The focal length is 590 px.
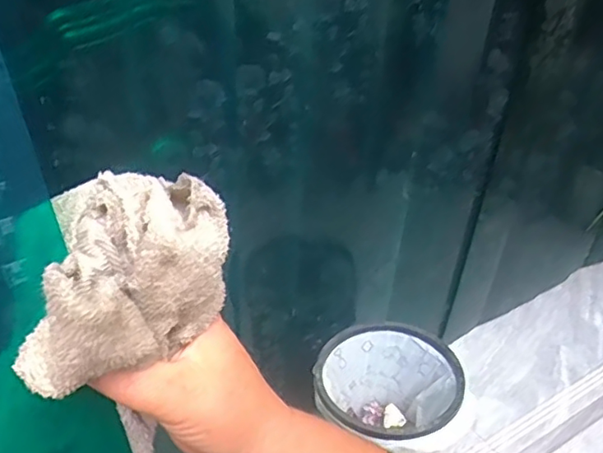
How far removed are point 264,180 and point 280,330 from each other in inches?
11.66

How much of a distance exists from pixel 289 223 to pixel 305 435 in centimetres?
63.2

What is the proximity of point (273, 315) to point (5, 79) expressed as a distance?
2.607 feet

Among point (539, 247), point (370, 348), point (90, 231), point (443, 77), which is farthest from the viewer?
point (539, 247)

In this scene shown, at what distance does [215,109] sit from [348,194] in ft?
1.029

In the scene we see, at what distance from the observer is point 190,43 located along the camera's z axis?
67.4cm

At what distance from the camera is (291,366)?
1.076m

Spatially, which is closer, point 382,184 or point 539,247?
point 382,184

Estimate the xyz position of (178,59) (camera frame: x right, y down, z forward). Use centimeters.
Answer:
(-14.2, -19.0, 68.0)

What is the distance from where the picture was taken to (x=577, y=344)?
1468 mm

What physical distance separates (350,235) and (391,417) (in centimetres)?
36.0

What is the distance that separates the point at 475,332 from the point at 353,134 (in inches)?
31.11

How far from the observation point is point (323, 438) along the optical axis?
11.82 inches

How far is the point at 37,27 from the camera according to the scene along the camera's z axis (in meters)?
0.574

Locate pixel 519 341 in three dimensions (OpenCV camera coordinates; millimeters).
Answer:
(533, 281, 1459)

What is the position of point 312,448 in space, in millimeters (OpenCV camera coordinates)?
(5, 111, 293)

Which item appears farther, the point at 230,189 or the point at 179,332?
the point at 230,189

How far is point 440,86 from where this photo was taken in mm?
954

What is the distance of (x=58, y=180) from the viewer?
656mm

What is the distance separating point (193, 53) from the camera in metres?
0.683

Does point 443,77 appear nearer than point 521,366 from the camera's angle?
Yes

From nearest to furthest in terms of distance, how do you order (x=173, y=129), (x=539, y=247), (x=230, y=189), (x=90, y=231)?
(x=90, y=231) < (x=173, y=129) < (x=230, y=189) < (x=539, y=247)

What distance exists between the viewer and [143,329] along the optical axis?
9.56 inches
